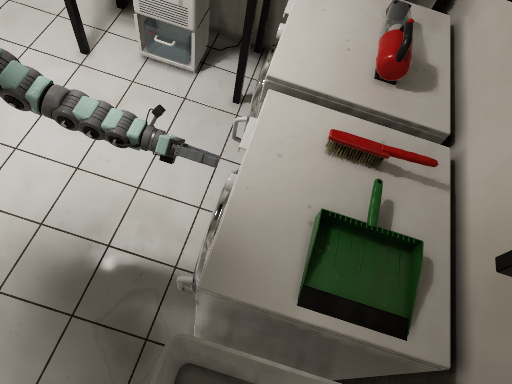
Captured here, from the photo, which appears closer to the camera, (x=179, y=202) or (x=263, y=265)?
(x=263, y=265)

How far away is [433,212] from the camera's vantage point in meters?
0.937

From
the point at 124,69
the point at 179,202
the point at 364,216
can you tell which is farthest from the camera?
the point at 124,69

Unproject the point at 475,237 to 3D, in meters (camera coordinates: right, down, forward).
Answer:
(0.517, 0.107, 0.866)

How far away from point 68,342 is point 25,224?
55.5 centimetres

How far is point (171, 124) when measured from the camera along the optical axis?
1.982 m

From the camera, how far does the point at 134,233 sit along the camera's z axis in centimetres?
166.2

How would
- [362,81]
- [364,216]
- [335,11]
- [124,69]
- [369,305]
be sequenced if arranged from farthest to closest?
[124,69]
[335,11]
[362,81]
[364,216]
[369,305]

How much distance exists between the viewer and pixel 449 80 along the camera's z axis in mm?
1196

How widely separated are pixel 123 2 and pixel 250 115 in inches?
60.64

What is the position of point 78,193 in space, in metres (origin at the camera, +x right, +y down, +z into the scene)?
(-0.826, 0.007, 1.711)

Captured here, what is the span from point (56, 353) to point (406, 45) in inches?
62.98

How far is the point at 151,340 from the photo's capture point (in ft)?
4.801

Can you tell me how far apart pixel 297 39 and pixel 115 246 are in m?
1.137

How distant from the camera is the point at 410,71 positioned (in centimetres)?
118.7

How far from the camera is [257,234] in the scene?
0.831m

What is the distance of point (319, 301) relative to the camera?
2.546 ft

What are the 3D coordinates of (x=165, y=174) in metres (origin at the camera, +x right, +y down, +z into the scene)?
(-0.451, -0.087, 1.830)

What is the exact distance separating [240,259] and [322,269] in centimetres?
18.3

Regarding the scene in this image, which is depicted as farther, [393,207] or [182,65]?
[182,65]

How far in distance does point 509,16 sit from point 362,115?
0.474 meters

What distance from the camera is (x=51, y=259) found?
1.551 meters
